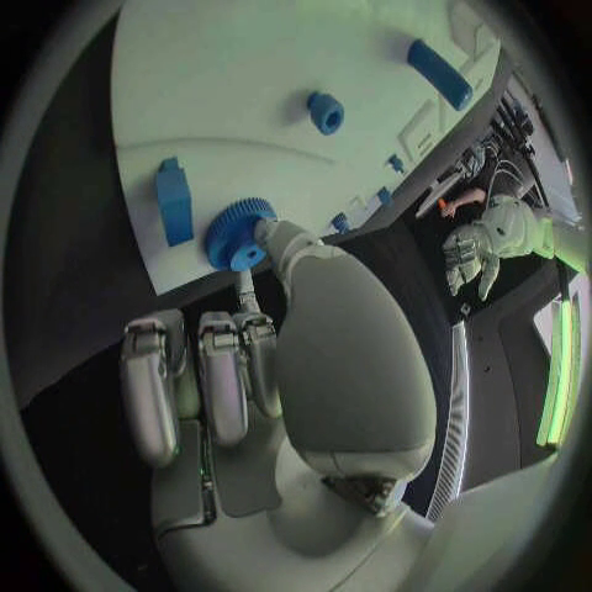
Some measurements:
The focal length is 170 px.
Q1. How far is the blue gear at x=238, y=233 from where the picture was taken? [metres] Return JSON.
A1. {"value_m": 0.116}

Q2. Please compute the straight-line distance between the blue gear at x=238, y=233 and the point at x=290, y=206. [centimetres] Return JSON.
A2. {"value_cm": 5.4}

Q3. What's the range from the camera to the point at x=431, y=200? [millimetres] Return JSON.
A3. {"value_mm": 1091}

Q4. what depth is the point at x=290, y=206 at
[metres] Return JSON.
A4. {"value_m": 0.142}

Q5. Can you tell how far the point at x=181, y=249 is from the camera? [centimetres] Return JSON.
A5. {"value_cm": 10.2}

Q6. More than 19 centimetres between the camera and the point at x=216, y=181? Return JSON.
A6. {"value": false}

